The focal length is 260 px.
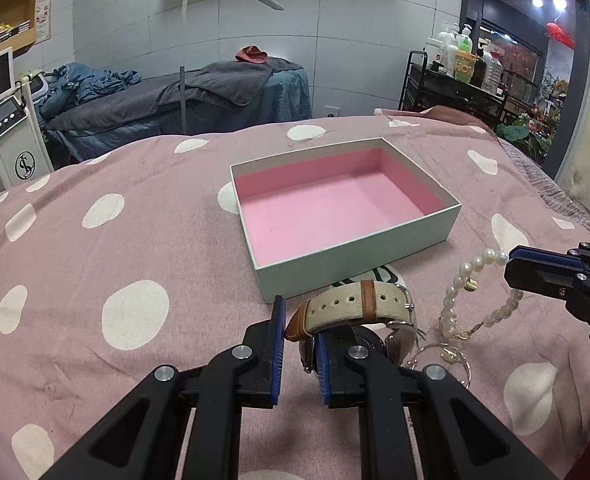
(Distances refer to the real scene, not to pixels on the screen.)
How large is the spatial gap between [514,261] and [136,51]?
217.3 centimetres

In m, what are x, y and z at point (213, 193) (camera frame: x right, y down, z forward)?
(-0.100, -0.056, 0.295)

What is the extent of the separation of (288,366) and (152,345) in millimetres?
103

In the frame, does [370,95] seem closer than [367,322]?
No

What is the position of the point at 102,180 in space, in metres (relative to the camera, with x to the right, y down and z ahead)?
(-0.309, -0.095, 0.315)

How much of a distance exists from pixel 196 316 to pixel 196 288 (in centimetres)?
2.8

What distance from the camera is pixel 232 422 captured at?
5.2cm

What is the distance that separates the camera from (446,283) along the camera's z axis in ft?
0.655

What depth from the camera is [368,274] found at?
21.7 centimetres

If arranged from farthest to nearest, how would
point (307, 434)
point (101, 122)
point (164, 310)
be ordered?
point (101, 122), point (164, 310), point (307, 434)

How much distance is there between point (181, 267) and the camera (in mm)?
215

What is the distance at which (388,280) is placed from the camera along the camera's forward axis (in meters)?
0.210

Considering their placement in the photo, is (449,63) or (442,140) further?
(449,63)

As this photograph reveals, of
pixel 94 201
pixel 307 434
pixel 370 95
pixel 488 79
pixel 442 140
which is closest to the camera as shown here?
pixel 307 434

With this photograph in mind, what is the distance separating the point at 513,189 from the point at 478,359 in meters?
0.308

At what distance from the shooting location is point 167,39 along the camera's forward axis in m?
1.125

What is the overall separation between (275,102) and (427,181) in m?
0.729

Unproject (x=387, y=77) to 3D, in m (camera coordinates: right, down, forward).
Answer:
(0.480, -0.845, 1.070)

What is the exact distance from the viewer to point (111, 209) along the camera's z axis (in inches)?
10.72

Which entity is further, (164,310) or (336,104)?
(336,104)

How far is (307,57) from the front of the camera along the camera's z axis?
1.107m

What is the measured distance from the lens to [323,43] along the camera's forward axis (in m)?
1.032

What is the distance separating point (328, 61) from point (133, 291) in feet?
4.513
